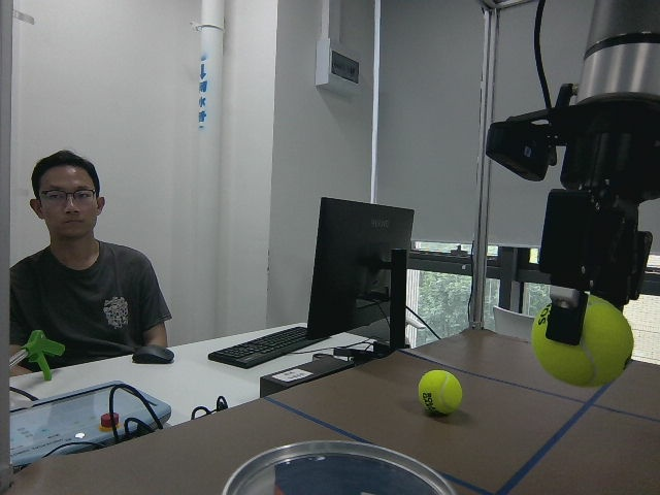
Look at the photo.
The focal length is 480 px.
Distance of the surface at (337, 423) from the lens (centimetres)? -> 70.6 centimetres
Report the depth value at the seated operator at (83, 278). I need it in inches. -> 57.2 inches
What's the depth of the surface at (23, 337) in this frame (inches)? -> 53.3 inches
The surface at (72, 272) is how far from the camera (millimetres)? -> 1440 millimetres
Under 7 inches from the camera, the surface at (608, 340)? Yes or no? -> No
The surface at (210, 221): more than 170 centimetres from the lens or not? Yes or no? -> Yes
